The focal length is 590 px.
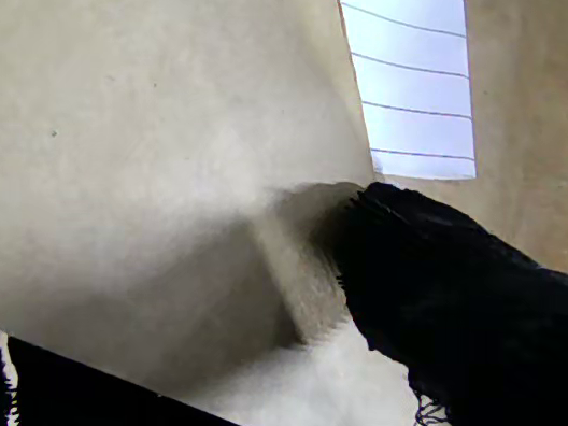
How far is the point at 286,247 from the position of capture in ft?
0.324

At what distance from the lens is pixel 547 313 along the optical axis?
6.3cm

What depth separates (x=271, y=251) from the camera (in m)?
0.097

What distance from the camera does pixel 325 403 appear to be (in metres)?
0.100

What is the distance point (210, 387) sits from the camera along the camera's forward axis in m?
0.092

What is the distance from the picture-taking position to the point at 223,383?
93mm

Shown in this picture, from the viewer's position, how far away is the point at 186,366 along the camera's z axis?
0.089m
